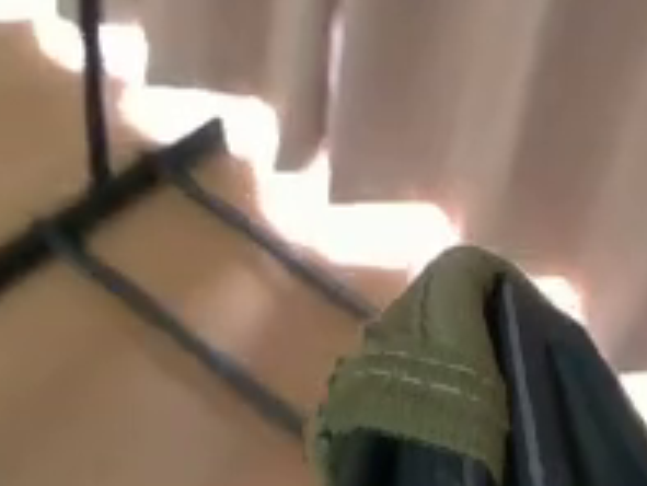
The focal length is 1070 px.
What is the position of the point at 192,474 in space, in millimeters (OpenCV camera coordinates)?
(-118, 212, 962)

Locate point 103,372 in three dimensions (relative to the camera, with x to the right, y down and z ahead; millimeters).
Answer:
(-208, 126, 1030)

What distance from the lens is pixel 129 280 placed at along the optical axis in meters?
1.10

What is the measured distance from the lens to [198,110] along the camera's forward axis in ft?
4.04

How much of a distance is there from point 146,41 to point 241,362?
1.364 feet

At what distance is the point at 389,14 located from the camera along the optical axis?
3.337 ft

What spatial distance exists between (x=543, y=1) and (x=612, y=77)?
86mm

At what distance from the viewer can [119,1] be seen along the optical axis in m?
1.27

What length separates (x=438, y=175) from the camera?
1.11 meters

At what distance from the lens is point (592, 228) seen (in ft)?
3.40

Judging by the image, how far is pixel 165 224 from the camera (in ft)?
3.79

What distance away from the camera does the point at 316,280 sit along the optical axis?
1.11 m

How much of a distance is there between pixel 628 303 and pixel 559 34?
297 millimetres

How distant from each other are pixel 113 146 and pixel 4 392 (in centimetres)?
33.4

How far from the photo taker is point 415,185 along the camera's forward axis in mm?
1134

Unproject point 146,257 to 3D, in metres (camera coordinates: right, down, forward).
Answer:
(-0.181, 0.018, 1.127)
